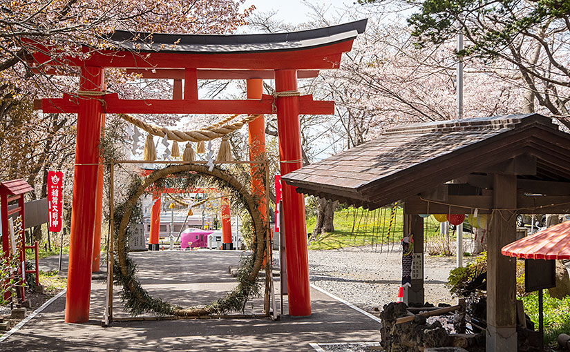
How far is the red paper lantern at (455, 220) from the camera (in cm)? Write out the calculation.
Opposite edges: (446, 217), (465, 217)
Physical size ≈ 27.9 cm
Apparent size = 465 − 446 = 19 px
Focal length ≈ 580 px
Distance = focal length × physical size ÷ apparent size = 580 × 27.9 ÷ 19 = 851.7 cm
